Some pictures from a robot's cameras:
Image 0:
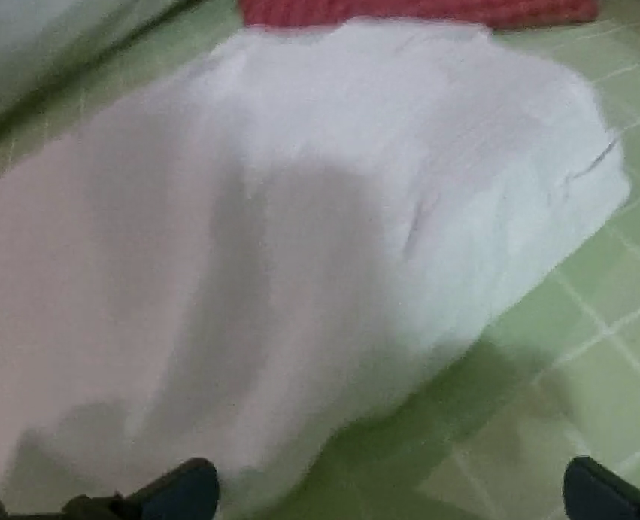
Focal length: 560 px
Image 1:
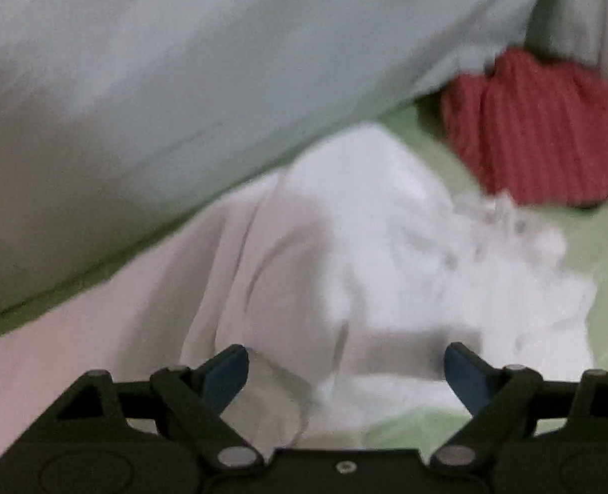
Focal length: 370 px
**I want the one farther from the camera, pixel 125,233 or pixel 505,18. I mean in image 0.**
pixel 505,18

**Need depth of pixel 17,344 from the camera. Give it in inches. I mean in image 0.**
roughly 9.7 inches

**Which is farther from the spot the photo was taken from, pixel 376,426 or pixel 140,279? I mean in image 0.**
pixel 140,279

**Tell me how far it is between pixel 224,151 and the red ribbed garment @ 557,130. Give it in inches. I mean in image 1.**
roughly 12.7 inches

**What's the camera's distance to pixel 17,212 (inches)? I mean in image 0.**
roughly 11.2 inches

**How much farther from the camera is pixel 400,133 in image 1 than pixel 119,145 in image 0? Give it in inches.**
5.2 inches

